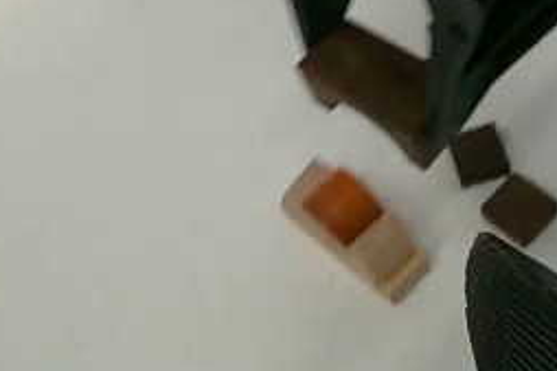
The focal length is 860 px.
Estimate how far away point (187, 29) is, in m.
0.630
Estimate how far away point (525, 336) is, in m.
0.115
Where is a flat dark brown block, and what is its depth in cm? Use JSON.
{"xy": [371, 75], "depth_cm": 33.5}
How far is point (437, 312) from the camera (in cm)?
46.0
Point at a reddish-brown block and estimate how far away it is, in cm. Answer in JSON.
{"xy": [338, 200], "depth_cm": 44.6}
